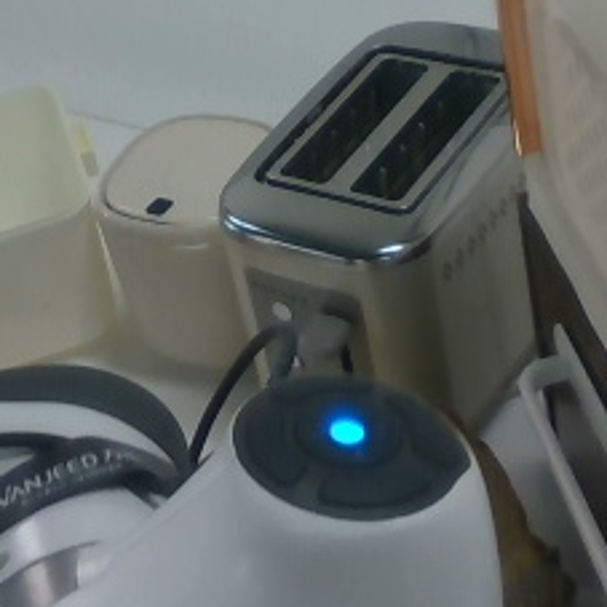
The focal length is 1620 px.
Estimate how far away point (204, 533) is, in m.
0.475
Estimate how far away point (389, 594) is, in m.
0.465
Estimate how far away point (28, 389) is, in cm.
57.1
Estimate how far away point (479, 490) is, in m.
0.487
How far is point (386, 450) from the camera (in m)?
0.480
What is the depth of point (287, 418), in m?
0.492
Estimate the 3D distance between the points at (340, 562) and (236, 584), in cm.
3.1
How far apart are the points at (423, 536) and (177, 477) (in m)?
0.119
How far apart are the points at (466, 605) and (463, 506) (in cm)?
3.1
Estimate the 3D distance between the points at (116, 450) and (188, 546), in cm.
7.6
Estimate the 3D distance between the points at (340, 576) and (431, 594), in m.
0.030
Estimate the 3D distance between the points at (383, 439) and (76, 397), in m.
0.127
